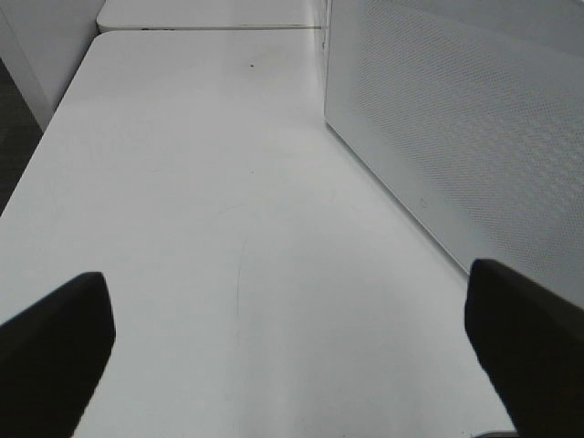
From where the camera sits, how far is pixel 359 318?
38.4 cm

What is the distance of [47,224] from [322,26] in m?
0.49

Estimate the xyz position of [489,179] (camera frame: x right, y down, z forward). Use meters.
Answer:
(0.147, -0.014, 0.333)

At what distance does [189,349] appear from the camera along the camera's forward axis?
1.205ft

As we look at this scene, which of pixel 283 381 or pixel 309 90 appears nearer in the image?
pixel 283 381

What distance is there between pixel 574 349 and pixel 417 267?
34.3 cm

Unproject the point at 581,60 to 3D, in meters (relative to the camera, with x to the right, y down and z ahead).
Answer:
(0.153, -0.073, 0.239)

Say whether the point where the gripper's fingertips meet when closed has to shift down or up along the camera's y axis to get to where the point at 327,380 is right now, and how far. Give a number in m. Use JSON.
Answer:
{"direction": "down", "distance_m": 0.108}

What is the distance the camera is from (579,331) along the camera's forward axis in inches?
3.27

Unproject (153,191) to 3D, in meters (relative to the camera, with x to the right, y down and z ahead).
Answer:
(-0.146, -0.008, 0.483)

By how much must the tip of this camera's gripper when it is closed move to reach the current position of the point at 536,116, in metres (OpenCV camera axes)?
(0.150, -0.082, 0.157)

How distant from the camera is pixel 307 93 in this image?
59.5 cm

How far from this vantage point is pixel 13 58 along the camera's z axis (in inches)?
20.82

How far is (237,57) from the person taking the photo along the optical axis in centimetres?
65.3

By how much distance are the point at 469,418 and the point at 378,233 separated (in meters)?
0.17

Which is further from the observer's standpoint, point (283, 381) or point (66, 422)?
point (283, 381)

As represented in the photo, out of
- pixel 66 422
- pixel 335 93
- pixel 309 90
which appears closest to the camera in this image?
pixel 66 422

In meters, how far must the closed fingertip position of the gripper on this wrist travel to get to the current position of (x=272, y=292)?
0.28

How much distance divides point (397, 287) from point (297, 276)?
0.09m

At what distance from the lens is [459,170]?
0.36m

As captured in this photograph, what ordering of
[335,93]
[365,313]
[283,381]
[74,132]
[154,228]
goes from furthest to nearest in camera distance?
[74,132] > [335,93] > [154,228] > [365,313] > [283,381]

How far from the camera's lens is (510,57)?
278 millimetres

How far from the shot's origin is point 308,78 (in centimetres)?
61.8

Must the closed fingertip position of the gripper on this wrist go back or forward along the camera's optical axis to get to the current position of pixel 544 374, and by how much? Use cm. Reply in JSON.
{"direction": "back", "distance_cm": 3.0}

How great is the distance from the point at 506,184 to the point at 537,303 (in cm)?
24.9

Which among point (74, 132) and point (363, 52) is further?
point (74, 132)

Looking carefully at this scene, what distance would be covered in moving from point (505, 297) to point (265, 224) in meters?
0.35
